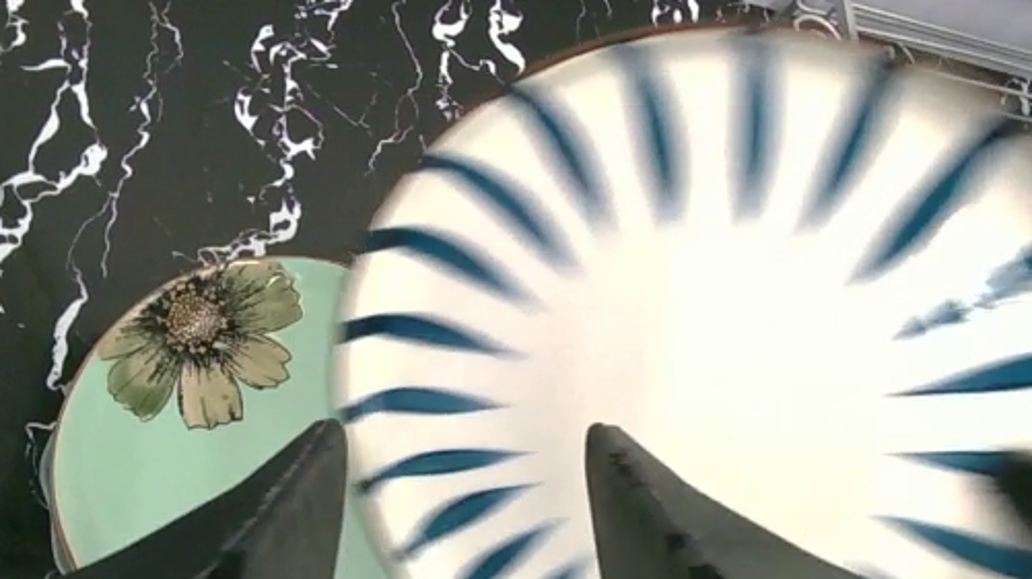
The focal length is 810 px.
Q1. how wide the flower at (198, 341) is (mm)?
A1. Probably around 89 millimetres.

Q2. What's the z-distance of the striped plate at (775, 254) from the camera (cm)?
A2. Depth: 19.6 centimetres.

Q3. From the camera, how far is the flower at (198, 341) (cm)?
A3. Its depth is about 38.4 centimetres.

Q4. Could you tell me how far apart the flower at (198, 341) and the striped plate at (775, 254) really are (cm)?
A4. 28.0 centimetres or so.

